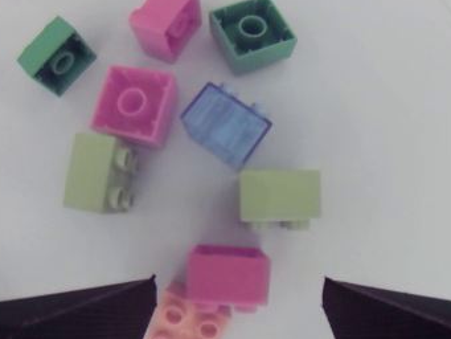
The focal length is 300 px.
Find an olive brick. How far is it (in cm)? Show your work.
Position in the image: (279, 196)
Endpoints: (240, 199), (320, 199)
Apparent size = 320 - 240 = 80 px
Physical size ~ 3.1 cm
Depth = focal length * physical size / apparent size = 300 * 3.1 / 80 = 11.6 cm
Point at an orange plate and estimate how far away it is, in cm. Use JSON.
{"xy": [185, 333], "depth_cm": 12.2}
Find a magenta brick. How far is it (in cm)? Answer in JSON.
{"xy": [135, 105], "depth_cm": 12.5}
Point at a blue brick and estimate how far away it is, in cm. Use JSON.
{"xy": [226, 125], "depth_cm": 11.4}
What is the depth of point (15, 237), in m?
0.135
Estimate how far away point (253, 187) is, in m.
0.112
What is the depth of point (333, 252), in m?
0.146
